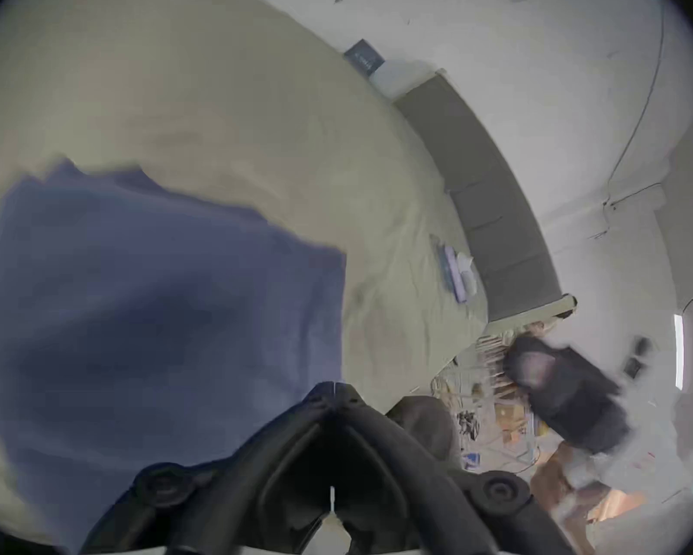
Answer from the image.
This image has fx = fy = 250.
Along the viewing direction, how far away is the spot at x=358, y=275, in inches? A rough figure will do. Maybe 11 in.
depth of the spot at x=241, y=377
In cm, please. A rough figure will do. 14 cm from the camera.
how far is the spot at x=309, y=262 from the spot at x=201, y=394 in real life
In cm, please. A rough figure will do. Estimated: 14 cm.
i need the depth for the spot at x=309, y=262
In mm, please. Its depth is about 220 mm.
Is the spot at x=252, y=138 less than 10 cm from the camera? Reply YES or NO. NO
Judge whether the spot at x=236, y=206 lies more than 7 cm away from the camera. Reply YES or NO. YES
